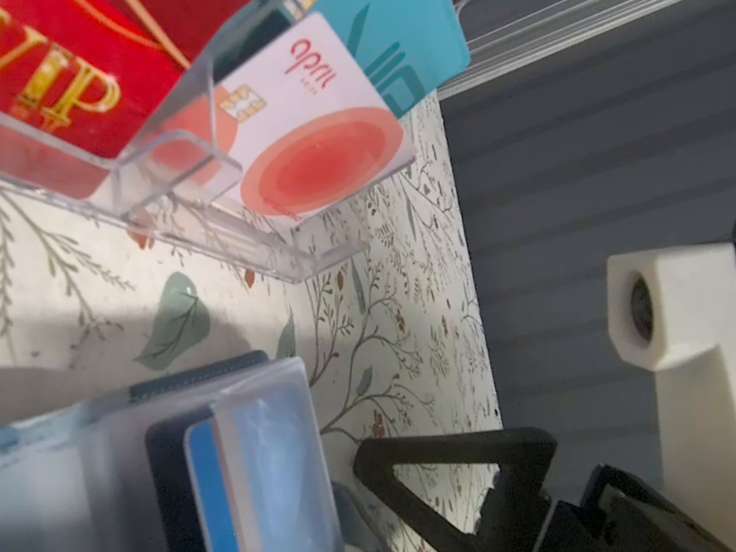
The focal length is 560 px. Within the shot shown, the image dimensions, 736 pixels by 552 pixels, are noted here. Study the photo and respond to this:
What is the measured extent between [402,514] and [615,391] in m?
0.51

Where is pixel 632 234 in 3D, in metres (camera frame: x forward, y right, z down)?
(0.695, 0.287, -0.038)

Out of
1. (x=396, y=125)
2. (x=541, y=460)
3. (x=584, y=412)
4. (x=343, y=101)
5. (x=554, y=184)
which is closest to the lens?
(x=343, y=101)

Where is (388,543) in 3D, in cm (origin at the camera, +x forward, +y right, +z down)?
(24.5, 0.8, 11.2)

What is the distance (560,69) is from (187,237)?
2.294 feet

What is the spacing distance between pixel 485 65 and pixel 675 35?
0.654ft

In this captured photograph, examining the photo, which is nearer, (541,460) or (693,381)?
(693,381)

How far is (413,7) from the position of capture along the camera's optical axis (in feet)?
0.53

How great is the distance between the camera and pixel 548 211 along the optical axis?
2.395 ft

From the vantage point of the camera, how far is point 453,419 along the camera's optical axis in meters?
0.42

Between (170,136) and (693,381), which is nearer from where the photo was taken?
(170,136)

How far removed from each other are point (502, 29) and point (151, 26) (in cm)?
72.8

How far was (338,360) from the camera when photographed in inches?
9.48

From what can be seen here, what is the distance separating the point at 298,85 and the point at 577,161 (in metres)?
0.64

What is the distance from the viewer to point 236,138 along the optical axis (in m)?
0.15

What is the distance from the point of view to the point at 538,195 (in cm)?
73.7

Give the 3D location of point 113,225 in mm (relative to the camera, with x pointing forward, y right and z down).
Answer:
(126, -61, -11)

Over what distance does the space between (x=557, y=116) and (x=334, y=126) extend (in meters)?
0.64

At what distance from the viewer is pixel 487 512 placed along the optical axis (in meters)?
0.24

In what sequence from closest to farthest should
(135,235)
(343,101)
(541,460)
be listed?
1. (135,235)
2. (343,101)
3. (541,460)

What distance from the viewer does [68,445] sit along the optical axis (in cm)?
9.1

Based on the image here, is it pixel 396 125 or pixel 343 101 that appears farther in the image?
pixel 396 125

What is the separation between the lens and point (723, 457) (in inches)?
6.58
